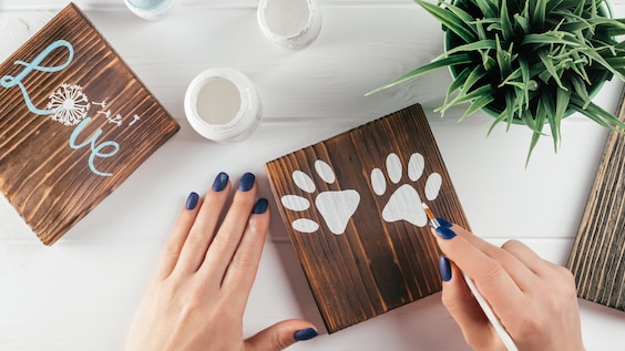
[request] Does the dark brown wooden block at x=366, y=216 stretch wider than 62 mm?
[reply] Yes.
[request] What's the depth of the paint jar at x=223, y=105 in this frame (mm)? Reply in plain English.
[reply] The distance between the lens and the paint jar at x=223, y=105 is 581 mm.
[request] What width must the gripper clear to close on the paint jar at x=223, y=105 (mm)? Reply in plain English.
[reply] A gripper closing on the paint jar at x=223, y=105 needs an opening of about 58 mm.
